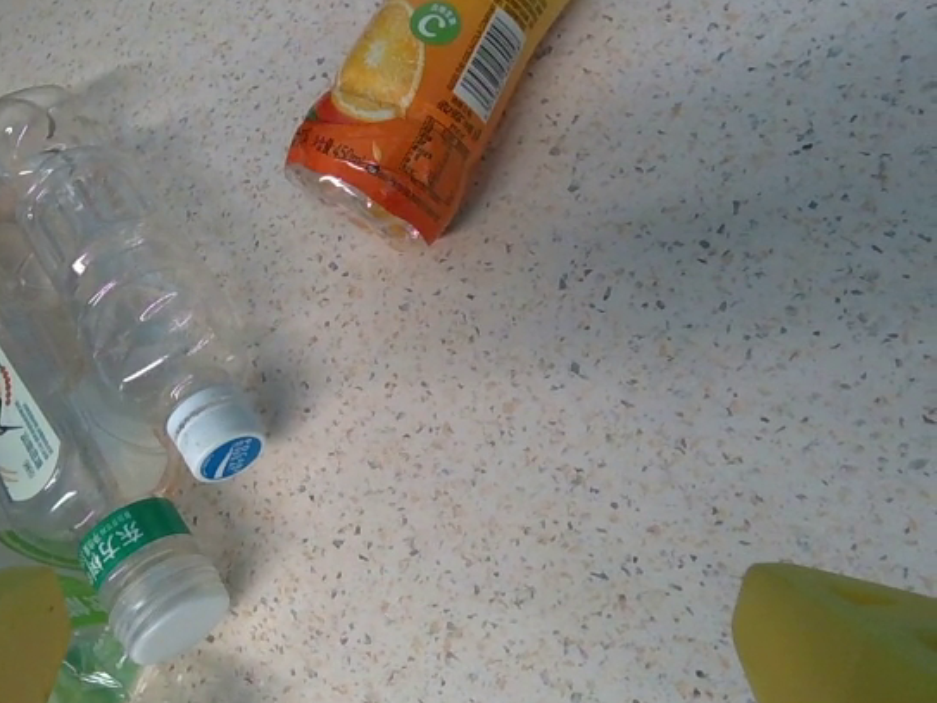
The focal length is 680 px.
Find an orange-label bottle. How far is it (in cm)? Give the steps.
Location: (390, 144)
Endpoints: (375, 18), (511, 94)
Apparent span = sqrt((511 - 375)^2 + (94 - 18)^2) = 156 px
Physical span: about 5.4 cm
Depth = focal length * physical span / apparent span = 680 * 5.4 / 156 = 23.5 cm
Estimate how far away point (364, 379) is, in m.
0.269
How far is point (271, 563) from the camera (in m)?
0.268
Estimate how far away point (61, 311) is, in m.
0.309
